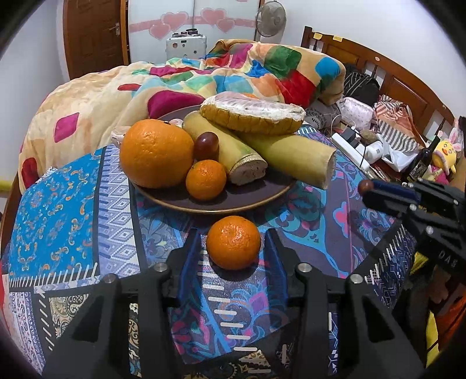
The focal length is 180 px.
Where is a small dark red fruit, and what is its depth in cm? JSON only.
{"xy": [206, 144], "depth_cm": 13.9}
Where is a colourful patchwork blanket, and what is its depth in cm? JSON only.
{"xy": [128, 98], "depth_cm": 38.2}
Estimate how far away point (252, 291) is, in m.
0.108
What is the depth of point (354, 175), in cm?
19.5
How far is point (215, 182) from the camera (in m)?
0.133
